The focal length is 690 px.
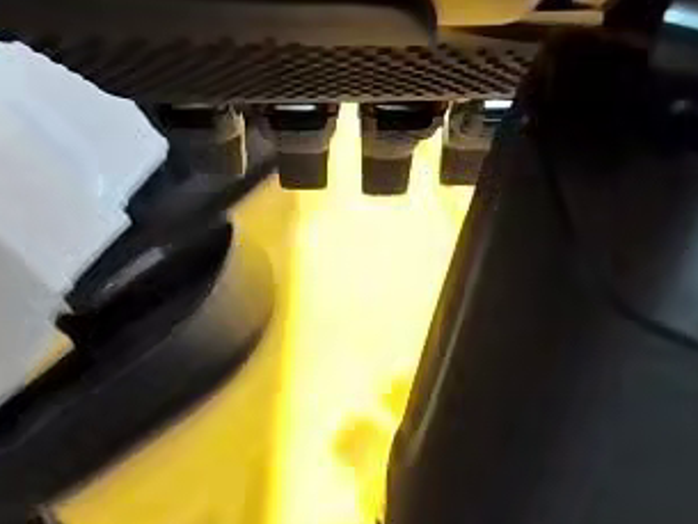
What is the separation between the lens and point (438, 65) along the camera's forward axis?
0.262 feet

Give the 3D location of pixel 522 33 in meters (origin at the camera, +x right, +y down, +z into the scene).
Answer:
(0.017, -0.023, 0.068)

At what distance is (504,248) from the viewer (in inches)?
2.32

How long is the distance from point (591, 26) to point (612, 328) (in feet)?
0.084

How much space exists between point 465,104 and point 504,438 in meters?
0.076

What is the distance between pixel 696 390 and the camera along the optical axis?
1.99 inches

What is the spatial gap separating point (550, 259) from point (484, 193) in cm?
1.2

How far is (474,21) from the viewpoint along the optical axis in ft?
0.200

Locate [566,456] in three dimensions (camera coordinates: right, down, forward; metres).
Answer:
(0.017, 0.015, 0.056)

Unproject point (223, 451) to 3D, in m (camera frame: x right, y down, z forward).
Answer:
(-0.031, 0.047, 0.173)

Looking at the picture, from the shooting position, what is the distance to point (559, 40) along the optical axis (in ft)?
0.198

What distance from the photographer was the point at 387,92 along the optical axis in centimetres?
9.3

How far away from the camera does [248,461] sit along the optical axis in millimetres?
167

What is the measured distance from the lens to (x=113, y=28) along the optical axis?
0.068 meters

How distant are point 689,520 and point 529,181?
3.0 cm

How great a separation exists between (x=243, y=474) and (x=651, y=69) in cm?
13.8

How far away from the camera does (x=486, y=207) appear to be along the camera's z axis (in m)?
0.063
